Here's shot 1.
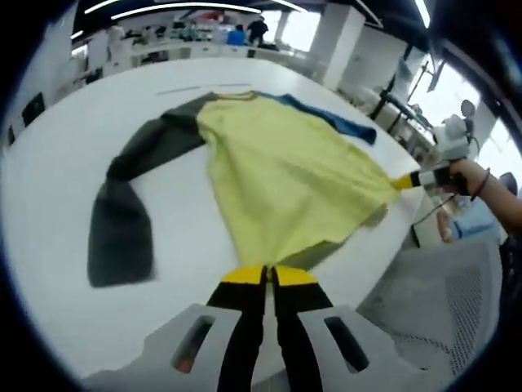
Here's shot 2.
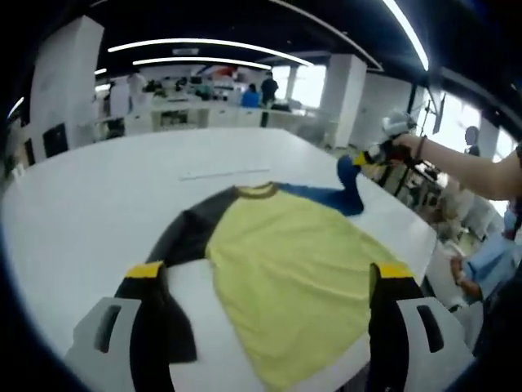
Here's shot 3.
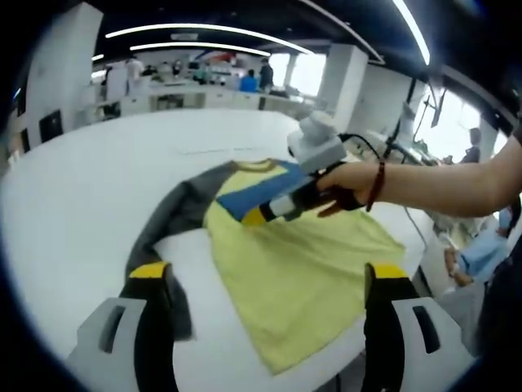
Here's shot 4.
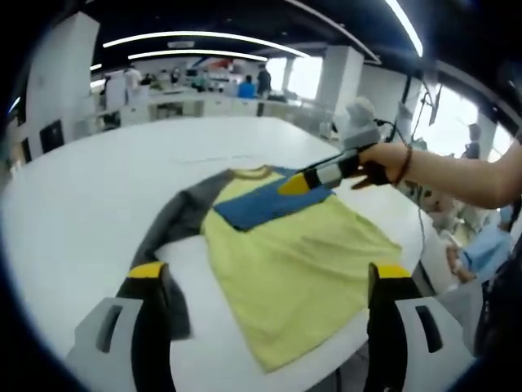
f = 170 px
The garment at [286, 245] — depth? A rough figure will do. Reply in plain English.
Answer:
I'd say 29 cm.
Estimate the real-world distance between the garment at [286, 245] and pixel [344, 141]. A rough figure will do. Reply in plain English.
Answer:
They're about 19 cm apart.
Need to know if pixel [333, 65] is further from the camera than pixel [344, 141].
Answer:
Yes
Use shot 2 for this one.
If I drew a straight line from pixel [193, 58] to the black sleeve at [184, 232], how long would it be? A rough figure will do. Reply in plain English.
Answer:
About 682 cm.
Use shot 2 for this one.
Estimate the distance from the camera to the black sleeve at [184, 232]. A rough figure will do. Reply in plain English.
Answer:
Depth: 28 cm.
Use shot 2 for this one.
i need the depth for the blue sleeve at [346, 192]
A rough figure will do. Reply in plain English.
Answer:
50 cm, roughly.
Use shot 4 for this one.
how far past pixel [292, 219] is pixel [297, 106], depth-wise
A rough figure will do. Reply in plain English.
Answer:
by 237 cm
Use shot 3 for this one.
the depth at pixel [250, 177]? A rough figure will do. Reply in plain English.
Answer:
I'd say 40 cm.
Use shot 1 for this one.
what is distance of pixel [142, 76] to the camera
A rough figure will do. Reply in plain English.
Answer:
That's 44 cm.
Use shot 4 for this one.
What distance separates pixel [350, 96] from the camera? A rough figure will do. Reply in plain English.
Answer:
Pixel [350, 96] sits about 376 cm away.
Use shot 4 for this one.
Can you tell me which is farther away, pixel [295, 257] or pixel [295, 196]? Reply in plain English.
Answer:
It would be pixel [295, 196].
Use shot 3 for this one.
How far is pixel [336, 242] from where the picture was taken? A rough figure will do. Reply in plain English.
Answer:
Close to 29 cm.
